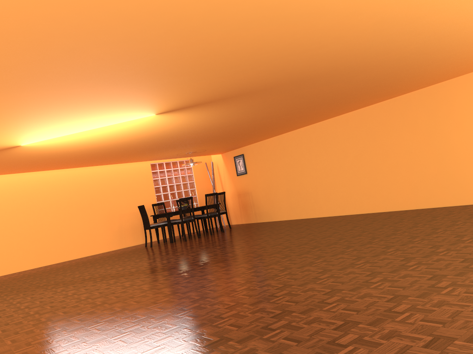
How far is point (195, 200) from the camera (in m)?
8.42
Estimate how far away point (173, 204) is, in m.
8.03
